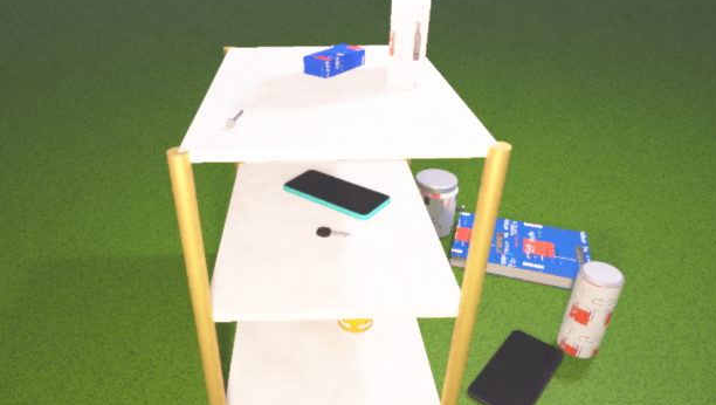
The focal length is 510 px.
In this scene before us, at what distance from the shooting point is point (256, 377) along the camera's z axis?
26.00 inches

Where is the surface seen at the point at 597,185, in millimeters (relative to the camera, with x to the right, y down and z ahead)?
(535, -38, 1200)

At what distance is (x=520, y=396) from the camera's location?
664 mm

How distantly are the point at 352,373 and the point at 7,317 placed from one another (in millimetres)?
545

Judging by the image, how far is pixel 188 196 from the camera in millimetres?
425

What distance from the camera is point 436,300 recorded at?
0.540 metres

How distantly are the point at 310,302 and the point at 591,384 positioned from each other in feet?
1.374

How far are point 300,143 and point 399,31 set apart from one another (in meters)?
0.191

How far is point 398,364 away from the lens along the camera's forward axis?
695 millimetres

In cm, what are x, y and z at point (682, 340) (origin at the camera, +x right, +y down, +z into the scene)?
(46.9, 20.0, 78.2)

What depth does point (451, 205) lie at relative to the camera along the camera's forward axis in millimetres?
950

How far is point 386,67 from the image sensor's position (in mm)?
646

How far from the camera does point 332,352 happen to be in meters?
0.706

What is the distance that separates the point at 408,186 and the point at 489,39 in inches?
76.88

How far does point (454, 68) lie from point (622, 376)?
59.60 inches

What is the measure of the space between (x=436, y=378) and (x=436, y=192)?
0.351 meters

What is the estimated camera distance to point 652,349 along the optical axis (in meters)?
0.762

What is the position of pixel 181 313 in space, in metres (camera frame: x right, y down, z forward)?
(-0.276, 0.174, 0.772)
